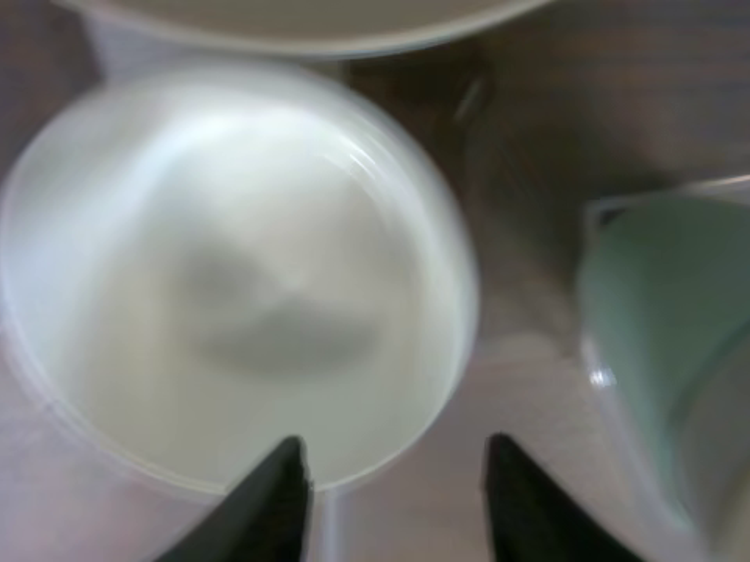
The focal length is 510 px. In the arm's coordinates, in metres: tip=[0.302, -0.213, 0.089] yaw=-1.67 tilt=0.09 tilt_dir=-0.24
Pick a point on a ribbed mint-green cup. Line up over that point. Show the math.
Ribbed mint-green cup: pixel (697, 264)
Spot straight below the gripper: (395, 285)
Offset right in the picture: about 0.067 m
Offset up in the picture: about 0.030 m
Picture right, in the arm's axes = (cos(yaw), sin(yaw)) = (cos(-1.67), sin(-1.67)) = (-0.099, -0.995)
Picture up, in the arm's axes = (-sin(yaw), cos(yaw)) = (0.995, -0.099)
Move = offset right * picture right + offset up * picture up = 0.067 * (-0.099, -0.995) + 0.030 * (0.995, -0.099) = (0.023, -0.070) m
Goal = tip + move = (0.302, -0.213) + (0.023, -0.070) = (0.325, -0.283) m
Distance to move = sqrt(0.023^2 + (-0.070)^2) = 0.074 m
Lined up already (within 0.02 m)? 0.074 >= 0.02, so no
